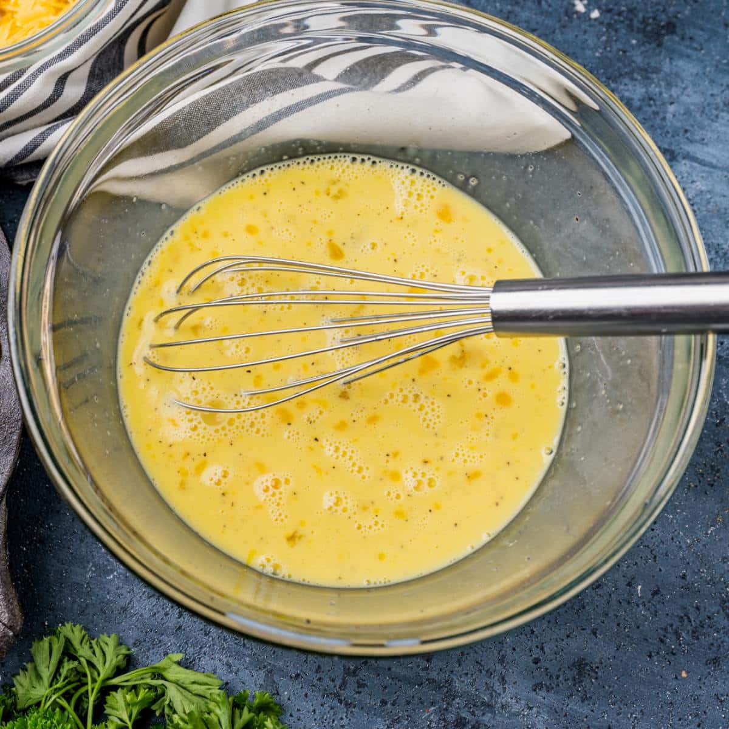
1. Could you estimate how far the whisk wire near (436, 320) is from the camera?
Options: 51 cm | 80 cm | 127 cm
51 cm
